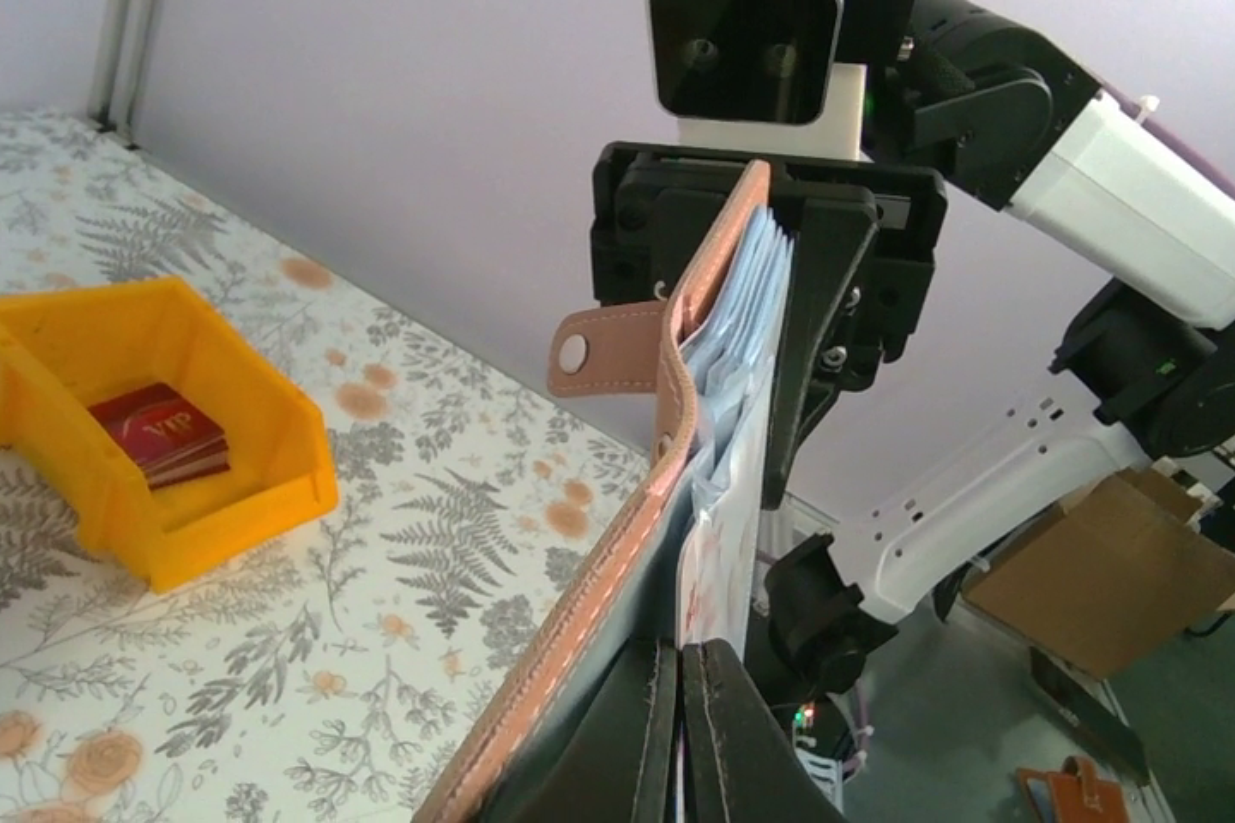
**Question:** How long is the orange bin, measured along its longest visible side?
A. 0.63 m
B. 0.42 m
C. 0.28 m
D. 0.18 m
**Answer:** D

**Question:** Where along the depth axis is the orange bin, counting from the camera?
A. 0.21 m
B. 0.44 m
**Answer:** B

